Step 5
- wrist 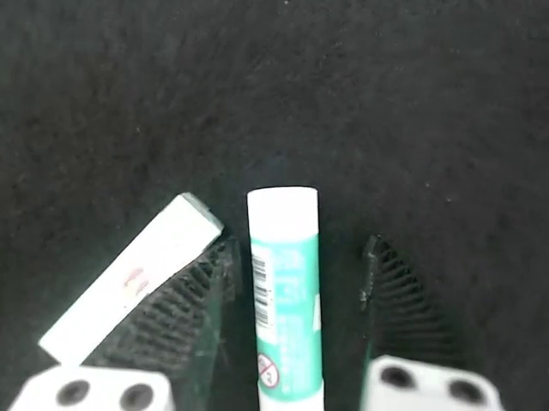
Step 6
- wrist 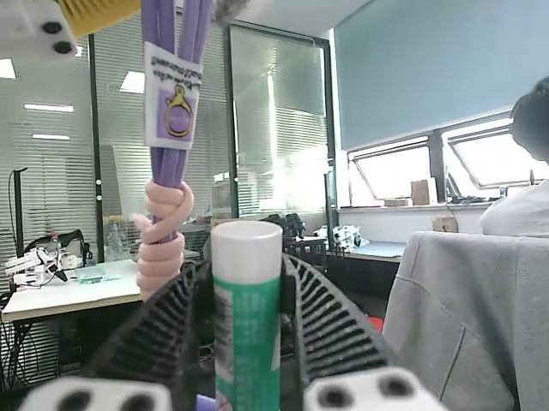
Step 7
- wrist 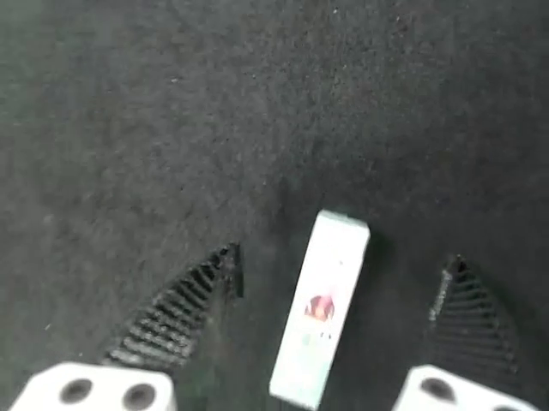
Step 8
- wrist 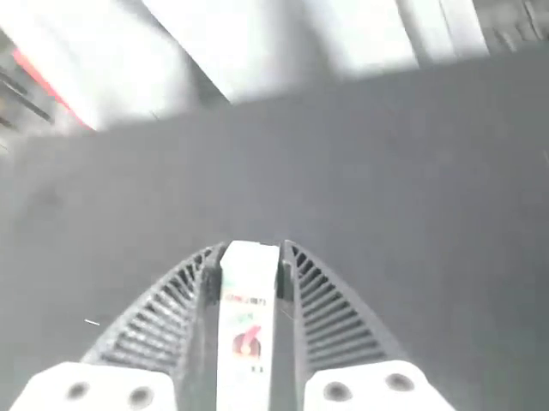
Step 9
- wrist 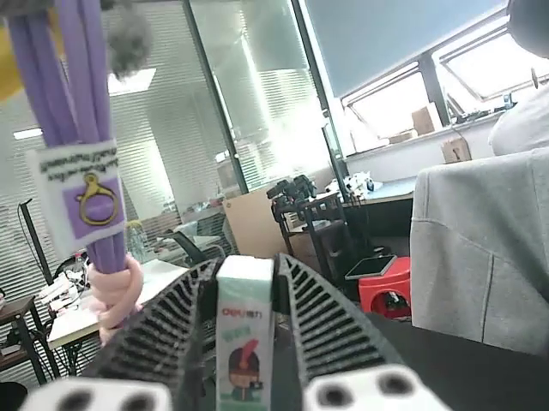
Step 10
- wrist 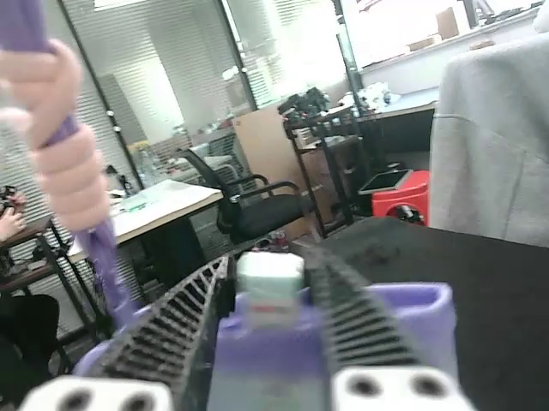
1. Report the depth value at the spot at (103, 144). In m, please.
2.345m
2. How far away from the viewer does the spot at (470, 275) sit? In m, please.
0.422m
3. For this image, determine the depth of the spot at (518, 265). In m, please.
0.412m
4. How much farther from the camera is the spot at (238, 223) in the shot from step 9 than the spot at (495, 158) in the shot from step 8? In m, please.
2.459m
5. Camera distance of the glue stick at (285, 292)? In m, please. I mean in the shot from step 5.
0.111m
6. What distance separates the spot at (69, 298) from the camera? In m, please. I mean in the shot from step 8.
0.447m
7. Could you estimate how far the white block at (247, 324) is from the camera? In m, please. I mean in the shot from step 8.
0.126m
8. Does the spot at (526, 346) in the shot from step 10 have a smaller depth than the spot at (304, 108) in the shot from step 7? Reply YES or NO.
NO
